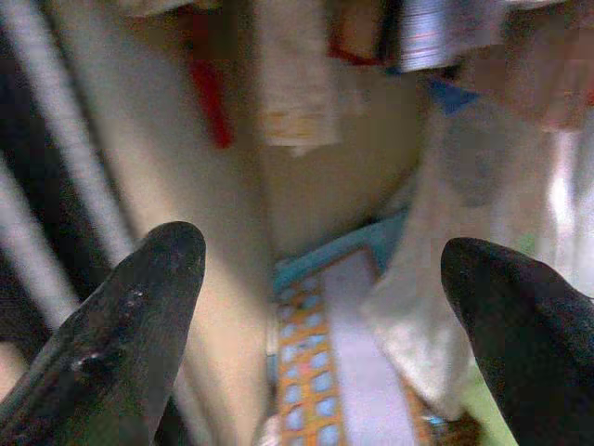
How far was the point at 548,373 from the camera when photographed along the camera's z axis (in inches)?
2.41

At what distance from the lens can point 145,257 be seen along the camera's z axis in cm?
7.5

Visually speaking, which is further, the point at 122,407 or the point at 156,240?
the point at 156,240

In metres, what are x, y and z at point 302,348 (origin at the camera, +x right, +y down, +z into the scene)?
(0.003, 0.203, 0.606)

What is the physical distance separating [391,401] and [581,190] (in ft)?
1.07

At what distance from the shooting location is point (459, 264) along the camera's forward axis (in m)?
0.09

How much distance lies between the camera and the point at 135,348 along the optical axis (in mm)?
61

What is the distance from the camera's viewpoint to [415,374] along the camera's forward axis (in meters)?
0.48

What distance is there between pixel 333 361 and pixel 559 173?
0.40m

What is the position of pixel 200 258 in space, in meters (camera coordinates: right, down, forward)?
(-0.025, 0.009, 0.096)

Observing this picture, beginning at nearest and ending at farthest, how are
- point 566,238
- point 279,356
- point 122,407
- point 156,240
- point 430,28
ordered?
point 122,407 → point 156,240 → point 430,28 → point 566,238 → point 279,356

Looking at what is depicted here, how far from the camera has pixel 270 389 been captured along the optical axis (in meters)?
0.59

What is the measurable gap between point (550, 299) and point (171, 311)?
0.226 feet

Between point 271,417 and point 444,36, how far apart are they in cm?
54.0

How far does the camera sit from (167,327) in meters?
0.07

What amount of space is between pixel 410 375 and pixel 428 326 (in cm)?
6.7

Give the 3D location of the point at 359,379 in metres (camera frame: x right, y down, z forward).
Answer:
(0.082, 0.217, 0.522)

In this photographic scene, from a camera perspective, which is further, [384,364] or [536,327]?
[384,364]

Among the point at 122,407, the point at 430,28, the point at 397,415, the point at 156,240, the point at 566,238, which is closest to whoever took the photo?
the point at 122,407

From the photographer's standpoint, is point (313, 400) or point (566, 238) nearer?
point (566, 238)

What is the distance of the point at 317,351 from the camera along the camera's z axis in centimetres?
58.6

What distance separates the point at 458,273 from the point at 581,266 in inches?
12.98

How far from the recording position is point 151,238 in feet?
0.28
